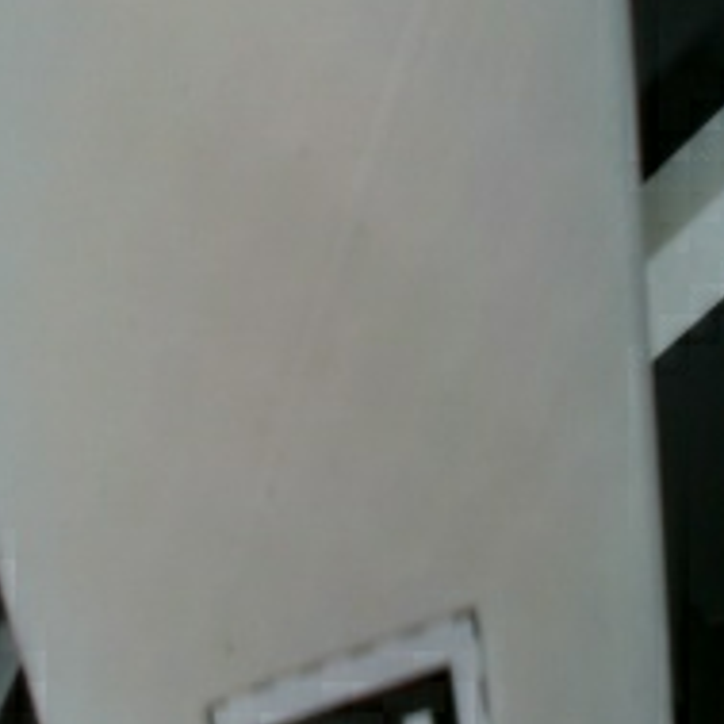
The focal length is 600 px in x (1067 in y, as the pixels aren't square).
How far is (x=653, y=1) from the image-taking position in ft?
0.68

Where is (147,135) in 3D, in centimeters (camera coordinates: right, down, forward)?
(-1.6, -0.9, 4.5)

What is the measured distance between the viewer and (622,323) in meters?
0.05

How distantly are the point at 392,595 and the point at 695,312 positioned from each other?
7.16 inches

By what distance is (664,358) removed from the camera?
0.786ft

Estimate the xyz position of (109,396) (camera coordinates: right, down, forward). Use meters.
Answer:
(-0.021, 0.002, 0.050)

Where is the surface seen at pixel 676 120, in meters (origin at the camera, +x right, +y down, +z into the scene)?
(0.111, -0.048, 0.215)

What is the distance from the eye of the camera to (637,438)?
0.05m

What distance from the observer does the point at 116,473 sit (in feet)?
0.17

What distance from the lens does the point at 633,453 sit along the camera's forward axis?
0.166ft

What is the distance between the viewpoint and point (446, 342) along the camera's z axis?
4.8cm

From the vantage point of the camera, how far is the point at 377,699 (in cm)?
5.6

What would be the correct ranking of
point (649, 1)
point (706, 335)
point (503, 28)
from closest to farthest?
point (503, 28) < point (649, 1) < point (706, 335)

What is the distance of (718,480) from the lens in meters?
0.25

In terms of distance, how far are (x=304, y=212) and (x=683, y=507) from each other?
9.99 inches

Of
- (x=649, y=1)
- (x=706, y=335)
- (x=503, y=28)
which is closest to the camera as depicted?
(x=503, y=28)

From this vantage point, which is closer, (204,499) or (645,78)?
(204,499)

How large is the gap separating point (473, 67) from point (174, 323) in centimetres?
2.6

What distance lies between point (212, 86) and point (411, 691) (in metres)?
0.03

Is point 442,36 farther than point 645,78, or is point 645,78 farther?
point 645,78

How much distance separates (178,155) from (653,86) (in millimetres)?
208

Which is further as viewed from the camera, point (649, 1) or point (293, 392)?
point (649, 1)
